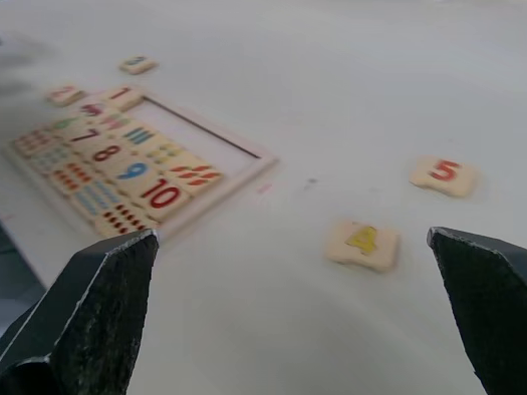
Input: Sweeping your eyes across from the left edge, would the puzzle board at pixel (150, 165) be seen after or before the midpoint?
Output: Before
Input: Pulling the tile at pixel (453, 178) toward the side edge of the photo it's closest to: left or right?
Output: Right
